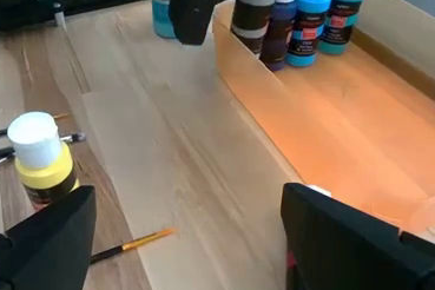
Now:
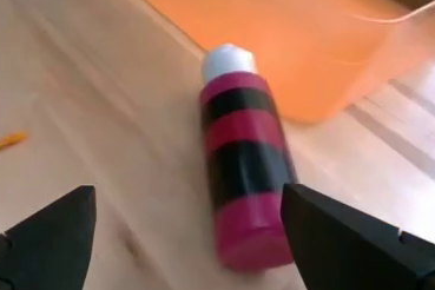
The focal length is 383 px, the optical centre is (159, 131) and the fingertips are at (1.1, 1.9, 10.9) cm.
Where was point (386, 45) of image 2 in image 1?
[420, 211]
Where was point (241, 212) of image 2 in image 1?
out of view
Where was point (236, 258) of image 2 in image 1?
out of view
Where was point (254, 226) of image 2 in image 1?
out of view
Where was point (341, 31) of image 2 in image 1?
[386, 199]
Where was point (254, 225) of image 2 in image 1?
out of view
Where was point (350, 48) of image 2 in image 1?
[395, 211]
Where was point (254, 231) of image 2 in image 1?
out of view
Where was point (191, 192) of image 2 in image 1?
[275, 288]
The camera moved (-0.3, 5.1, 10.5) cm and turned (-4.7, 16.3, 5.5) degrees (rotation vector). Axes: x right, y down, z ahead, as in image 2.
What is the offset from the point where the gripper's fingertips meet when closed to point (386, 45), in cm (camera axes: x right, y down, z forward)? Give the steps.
Same point in image 1: (420, 211)
Lens distortion: small
Corrected for the turn = (420, 211) rotated by (4.7, -16.3, -5.5) degrees = (285, 153)
Parallax in y = 153 - 45 = 108 px
Pixels from centre = 153 - 131 = 22 px
Depth = (focal length × move down - pixels from centre × move ahead) / parallax = (383 × 5.1 - 22 × 10.5) / 108 = (1953.3 - 231) / 108 = 1722.3 / 108 = 15.9 cm
Right of the camera = (x - centre x) × depth / focal length = (386 - 159) × 15.9 / 383 = 9.4 cm
Down from the camera = (y - centre y) × depth / focal length = (45 - 131) × 15.9 / 383 = -3.6 cm
Offset = (right, down, depth) - fingertips = (9.4, -3.6, 15.9) - (1.1, 1.9, 10.9) = (8.3, -5.5, 5.0) cm
Between the fingers? no
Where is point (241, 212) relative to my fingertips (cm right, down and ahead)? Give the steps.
Same point in image 1: out of view, so can't triangulate
Depth by eye ≈ 12.8 cm
Right of the camera = (x - centre x) × depth / focal length = (241 - 159) × 12.8 / 383 = 2.7 cm
Down from the camera = (y - centre y) × depth / focal length = (212 - 131) × 12.8 / 383 = 2.7 cm
Offset = (right, down, depth) - fingertips = (2.7, 2.7, 12.8) - (1.1, 1.9, 10.9) = (1.6, 0.8, 1.9) cm
Between the fingers? maybe
